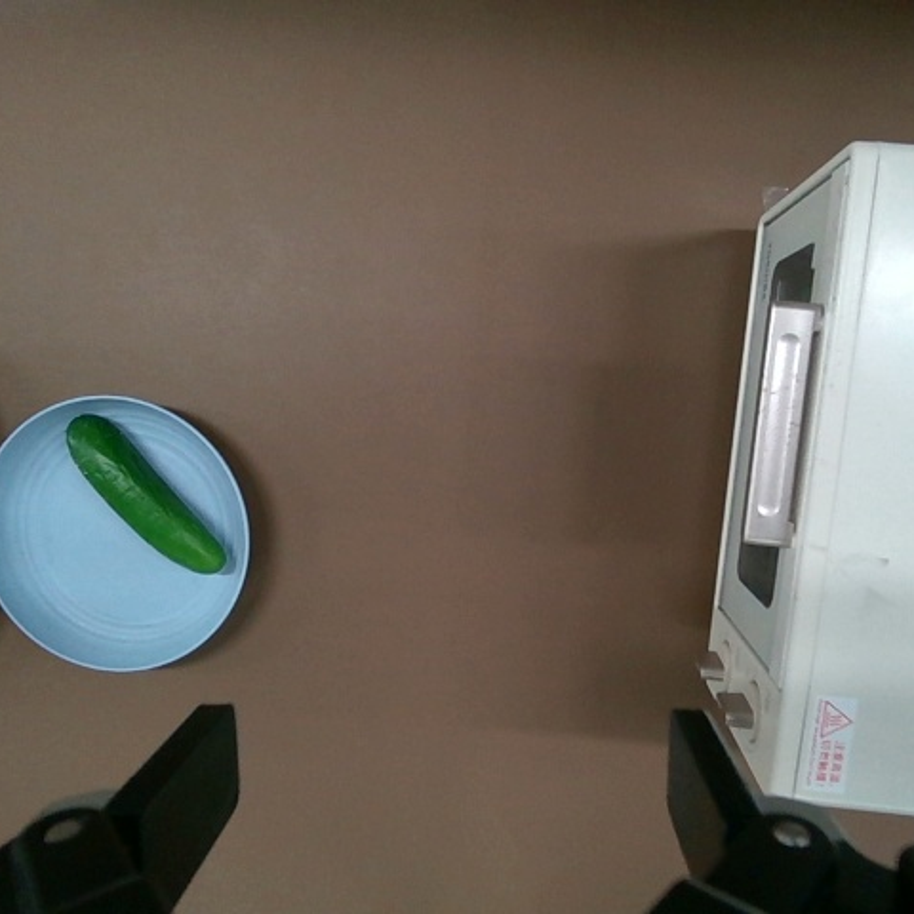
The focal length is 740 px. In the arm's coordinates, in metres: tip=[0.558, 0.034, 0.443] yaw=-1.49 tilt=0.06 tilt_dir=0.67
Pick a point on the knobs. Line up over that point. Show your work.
Knobs: at (735, 716)
Spot straight below the gripper: (524, 482)
Gap right in the image ≈ 0.132 m
Gap up in the image ≈ -0.129 m
Image right, in the arm's axes = (cos(yaw), sin(yaw)) = (cos(-1.49), sin(-1.49)) = (0.081, -0.997)
Image up, in the arm's axes = (-sin(yaw), cos(yaw)) = (0.997, 0.081)
Move = gap right × image right + gap up × image up = 0.132 × (0.081, -0.997) + (-0.129) × (0.997, 0.081) = (-0.118, -0.142) m
New position = tip + move = (0.558, 0.034) + (-0.118, -0.142) = (0.440, -0.108) m
Length of the move = √((-0.118)² + (-0.142)²) = 0.185 m
Lined up before the move (within 0.02 m)? 0.185 ≥ 0.02, so no
